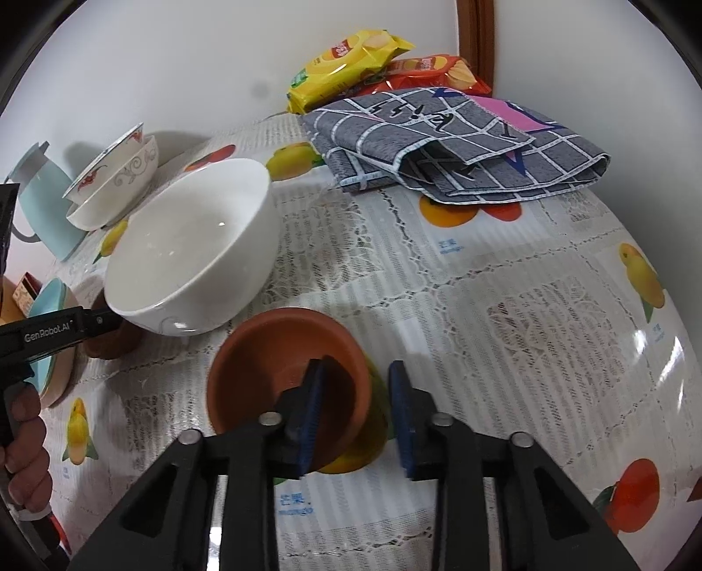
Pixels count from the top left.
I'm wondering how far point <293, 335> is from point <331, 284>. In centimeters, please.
I get 5 cm.
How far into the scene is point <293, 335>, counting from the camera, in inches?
About 5 in.
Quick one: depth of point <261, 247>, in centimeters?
12 cm from the camera.
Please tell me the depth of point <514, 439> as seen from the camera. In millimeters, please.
I'd estimate 63 mm.
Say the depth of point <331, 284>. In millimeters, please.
159 mm, roughly.
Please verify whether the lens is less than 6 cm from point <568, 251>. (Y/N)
N
